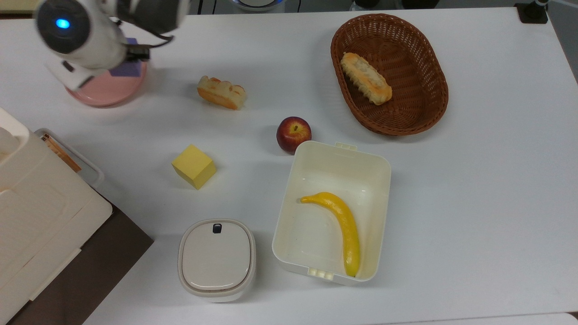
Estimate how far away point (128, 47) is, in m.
0.73
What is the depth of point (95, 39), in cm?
53.2
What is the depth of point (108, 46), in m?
0.58
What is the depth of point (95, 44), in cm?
53.8
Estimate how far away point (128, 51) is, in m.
0.73
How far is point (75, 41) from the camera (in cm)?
51.8
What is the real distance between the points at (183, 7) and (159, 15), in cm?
3.8
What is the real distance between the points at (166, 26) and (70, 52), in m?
0.14
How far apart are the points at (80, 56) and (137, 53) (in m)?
0.23
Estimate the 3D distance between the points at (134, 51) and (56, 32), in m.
0.26
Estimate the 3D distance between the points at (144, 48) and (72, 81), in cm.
16.2
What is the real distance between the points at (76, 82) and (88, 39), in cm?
16.4
